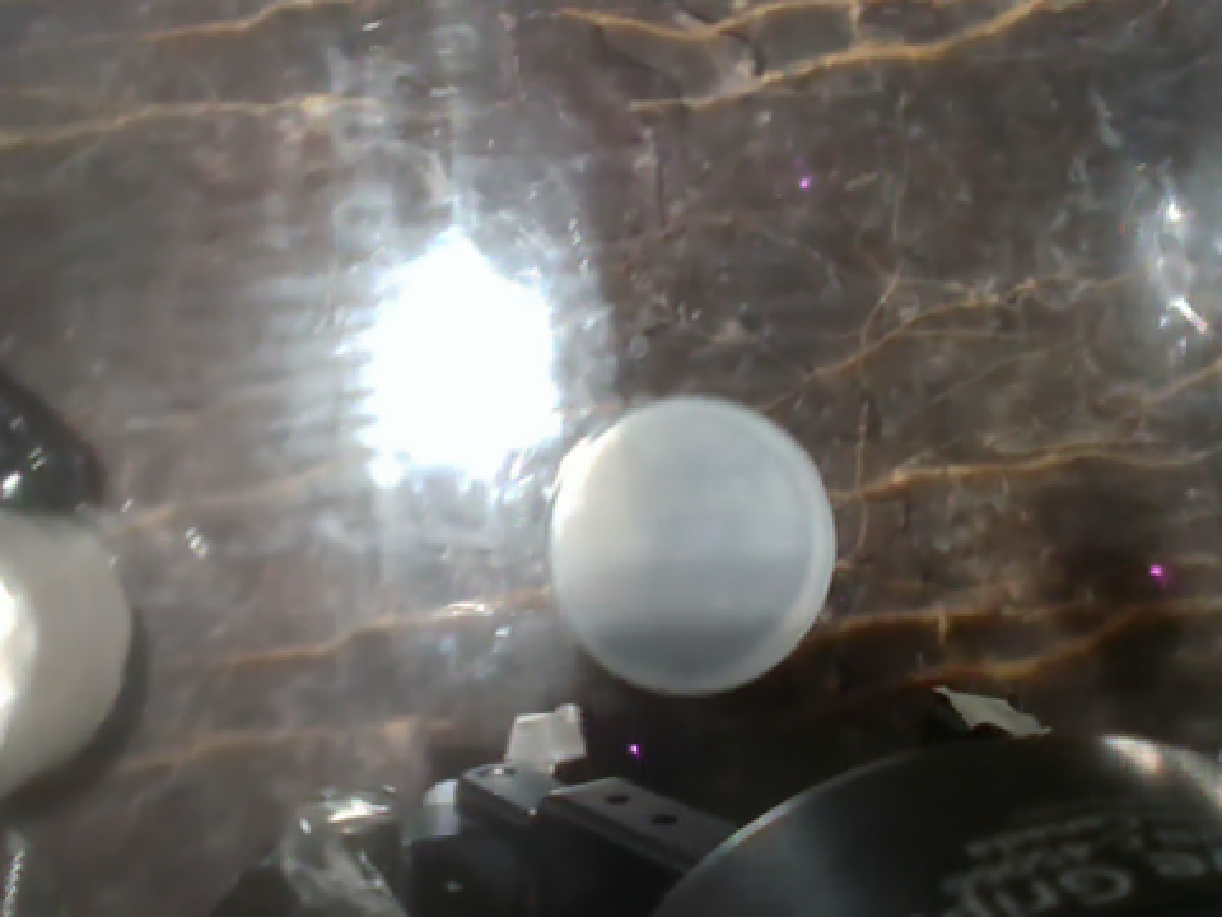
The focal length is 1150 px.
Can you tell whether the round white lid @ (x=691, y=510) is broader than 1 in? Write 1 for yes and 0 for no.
1
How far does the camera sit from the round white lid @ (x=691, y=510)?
About 25.7 cm.
